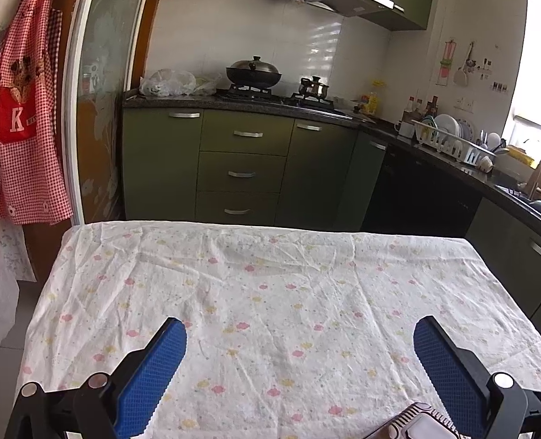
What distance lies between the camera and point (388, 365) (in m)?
0.211

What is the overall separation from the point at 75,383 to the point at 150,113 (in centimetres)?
130.4

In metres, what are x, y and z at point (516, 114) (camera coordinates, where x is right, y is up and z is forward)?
(1.354, 0.647, 1.045)

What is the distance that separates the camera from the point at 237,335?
0.742 ft

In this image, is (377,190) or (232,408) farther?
(377,190)

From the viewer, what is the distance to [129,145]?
4.083 ft

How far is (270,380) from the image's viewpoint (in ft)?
0.624

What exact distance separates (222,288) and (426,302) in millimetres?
244

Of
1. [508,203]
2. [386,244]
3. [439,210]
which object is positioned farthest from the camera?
[439,210]

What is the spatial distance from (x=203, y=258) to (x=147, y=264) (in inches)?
2.40

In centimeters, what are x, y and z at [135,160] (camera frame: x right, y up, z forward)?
(-68.5, 30.8, 129.3)

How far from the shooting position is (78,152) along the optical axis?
0.739 metres

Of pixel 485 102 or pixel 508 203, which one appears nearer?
pixel 508 203

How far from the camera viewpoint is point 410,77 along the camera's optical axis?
1658 millimetres

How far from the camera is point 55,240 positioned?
766mm

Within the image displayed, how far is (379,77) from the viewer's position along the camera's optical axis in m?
1.945

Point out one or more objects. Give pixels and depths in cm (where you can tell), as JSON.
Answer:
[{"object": "red checked apron", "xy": [25, 126]}, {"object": "cloth-covered table", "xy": [281, 291], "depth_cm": 28.7}]

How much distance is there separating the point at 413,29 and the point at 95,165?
2150mm
